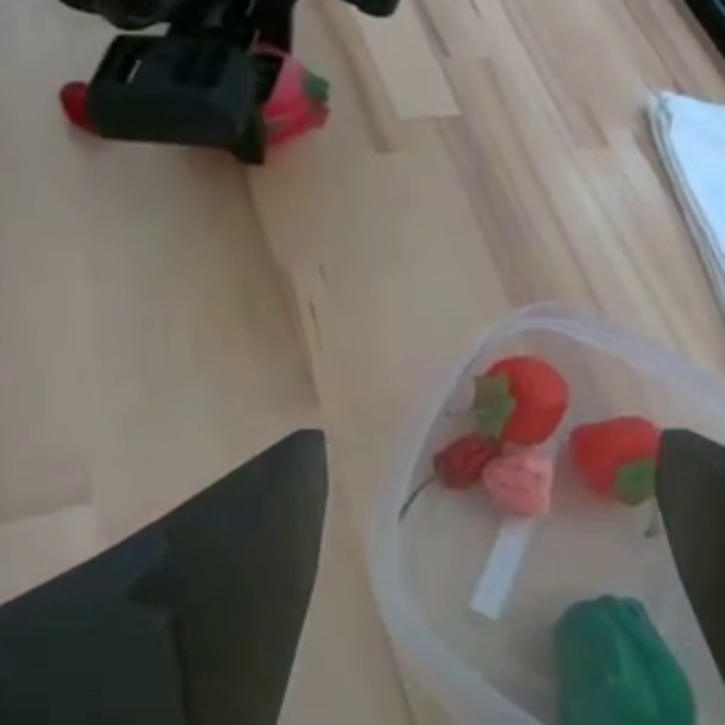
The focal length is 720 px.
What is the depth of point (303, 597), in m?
0.092
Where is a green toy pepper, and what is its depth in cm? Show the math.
Location: (626, 688)
Edge pixels: (557, 660), (674, 660)
Apparent span = 674 - 557 = 117 px
True span ~ 4.2 cm
Distance = focal length * true span / apparent span = 720 * 4.2 / 117 = 25.8 cm
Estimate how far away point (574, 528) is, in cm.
31.3
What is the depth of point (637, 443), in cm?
29.9
